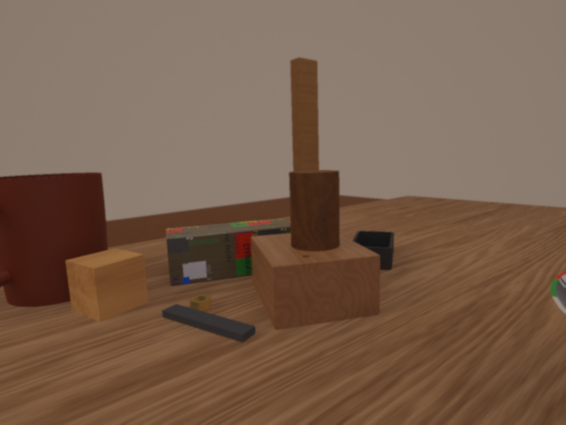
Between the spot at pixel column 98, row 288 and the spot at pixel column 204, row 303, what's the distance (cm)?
Approximately 7 cm.
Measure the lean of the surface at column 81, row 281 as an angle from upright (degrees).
Approximately 0 deg.
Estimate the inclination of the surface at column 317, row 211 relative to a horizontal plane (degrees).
Approximately 90 deg.
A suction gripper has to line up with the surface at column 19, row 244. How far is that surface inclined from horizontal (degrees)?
Approximately 88 deg.
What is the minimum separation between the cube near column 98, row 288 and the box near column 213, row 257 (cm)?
Approximately 3 cm.
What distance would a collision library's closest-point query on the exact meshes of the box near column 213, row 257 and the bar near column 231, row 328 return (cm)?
Approximately 5 cm.
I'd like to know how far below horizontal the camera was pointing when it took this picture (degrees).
Approximately 9 deg.
